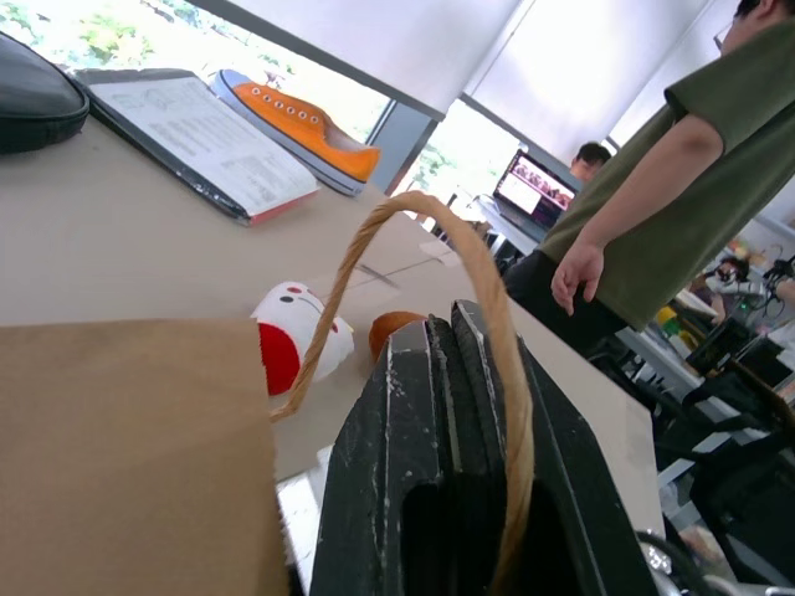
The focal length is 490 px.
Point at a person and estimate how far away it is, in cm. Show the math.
Pixel: (672, 186)
Opposite edges: (636, 134), (742, 226)
Span in pixels = √((742 - 636)² + (226 - 134)²) = 140 px
Physical span ≈ 26.0 cm
Distance = focal length × physical span / span in pixels = 490 × 26.0 / 140 = 91.0 cm
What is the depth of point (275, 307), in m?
0.312
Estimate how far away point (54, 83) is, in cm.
41.6
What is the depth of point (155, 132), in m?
0.473
